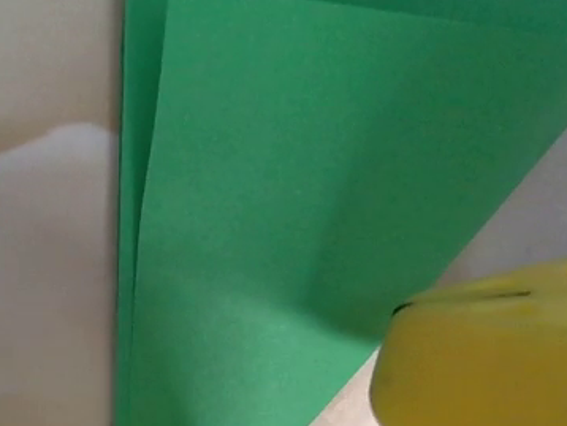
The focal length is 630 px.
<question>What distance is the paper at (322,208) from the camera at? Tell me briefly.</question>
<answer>Approximately 94 millimeters.</answer>
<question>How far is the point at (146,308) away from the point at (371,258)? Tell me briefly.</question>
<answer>Best guess: 38 millimeters.</answer>
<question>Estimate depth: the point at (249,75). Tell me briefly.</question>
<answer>Maybe 84 millimeters.</answer>
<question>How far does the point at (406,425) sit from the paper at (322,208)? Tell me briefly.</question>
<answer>33 millimeters or so.</answer>
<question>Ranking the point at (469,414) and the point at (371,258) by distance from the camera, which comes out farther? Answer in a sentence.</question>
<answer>The point at (371,258) sits farther back.</answer>
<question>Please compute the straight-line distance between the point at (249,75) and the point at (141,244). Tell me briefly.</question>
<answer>approx 26 millimeters</answer>
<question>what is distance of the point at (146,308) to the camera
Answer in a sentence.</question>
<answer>The point at (146,308) sits about 81 millimeters away.</answer>
